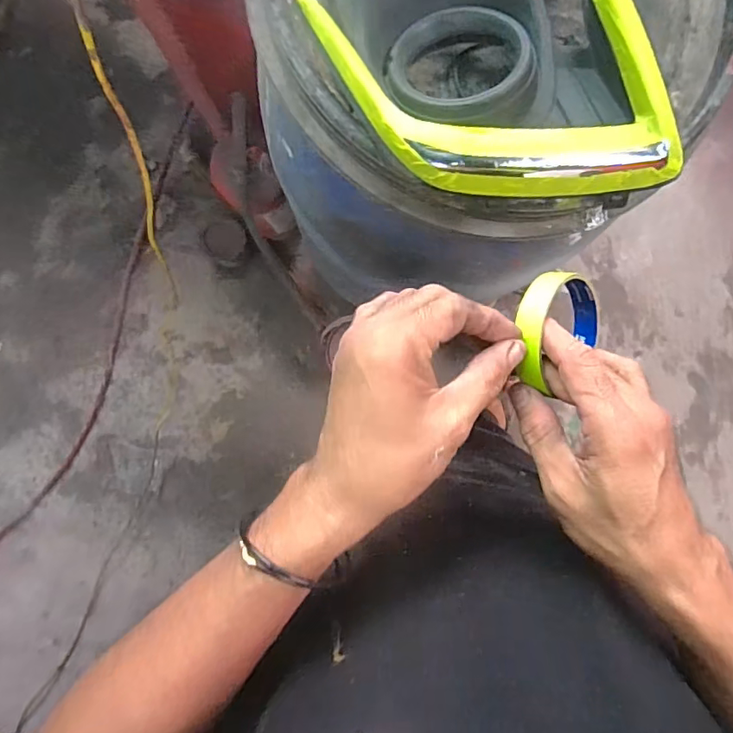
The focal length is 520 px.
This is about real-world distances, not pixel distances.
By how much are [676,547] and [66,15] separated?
5.050ft

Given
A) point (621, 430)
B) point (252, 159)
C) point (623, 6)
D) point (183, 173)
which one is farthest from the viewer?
point (183, 173)

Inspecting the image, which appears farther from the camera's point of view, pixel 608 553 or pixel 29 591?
pixel 29 591

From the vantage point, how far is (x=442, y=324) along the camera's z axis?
10.64 inches

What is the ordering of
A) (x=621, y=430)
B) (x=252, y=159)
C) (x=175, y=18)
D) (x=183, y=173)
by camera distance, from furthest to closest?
(x=183, y=173) → (x=252, y=159) → (x=175, y=18) → (x=621, y=430)

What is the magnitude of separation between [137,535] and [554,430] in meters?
1.26

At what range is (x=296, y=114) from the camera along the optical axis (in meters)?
0.41

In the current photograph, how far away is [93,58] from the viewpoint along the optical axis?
448 mm

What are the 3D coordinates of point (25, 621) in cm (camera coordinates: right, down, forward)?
(-77.0, 58.1, 134.2)

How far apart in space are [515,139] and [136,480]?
1251 mm

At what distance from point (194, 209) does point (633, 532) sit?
1.17m

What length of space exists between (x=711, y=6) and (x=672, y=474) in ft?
1.33

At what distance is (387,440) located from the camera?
0.26 m

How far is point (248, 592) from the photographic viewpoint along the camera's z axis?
0.28 metres

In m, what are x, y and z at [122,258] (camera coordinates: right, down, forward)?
(-0.577, -0.266, 1.311)

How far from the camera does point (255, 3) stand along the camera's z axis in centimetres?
38.9

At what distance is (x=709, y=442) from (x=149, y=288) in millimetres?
1510

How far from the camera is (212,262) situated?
126.1 centimetres

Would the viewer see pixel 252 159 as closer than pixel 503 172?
No

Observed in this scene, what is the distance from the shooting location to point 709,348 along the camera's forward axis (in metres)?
1.34

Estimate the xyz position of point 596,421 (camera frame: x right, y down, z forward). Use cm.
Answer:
(12.5, 2.9, 26.8)

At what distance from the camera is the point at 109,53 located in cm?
112.3

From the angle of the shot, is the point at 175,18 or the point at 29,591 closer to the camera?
the point at 175,18
